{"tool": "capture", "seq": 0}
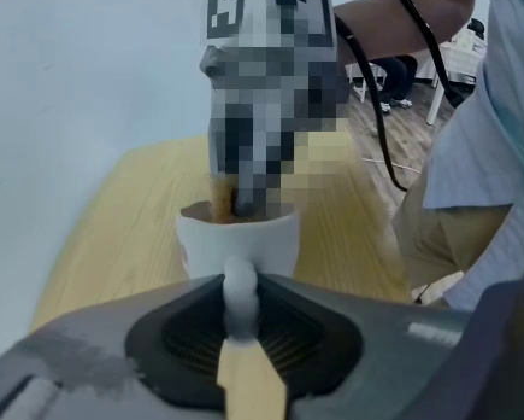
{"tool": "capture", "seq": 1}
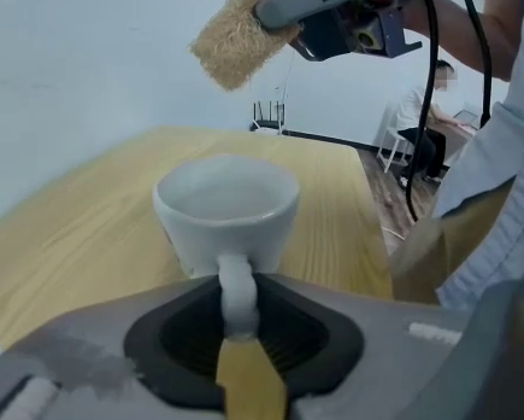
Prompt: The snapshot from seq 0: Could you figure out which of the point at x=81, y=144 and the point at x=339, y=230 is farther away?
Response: the point at x=81, y=144

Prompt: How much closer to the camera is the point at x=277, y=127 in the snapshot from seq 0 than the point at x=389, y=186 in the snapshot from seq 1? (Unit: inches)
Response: 68.4 inches

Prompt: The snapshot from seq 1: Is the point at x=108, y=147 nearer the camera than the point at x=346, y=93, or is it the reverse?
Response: the point at x=108, y=147

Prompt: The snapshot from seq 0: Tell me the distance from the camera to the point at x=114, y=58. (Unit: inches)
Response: 13.3 inches

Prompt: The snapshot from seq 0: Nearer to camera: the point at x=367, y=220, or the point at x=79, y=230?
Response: the point at x=367, y=220

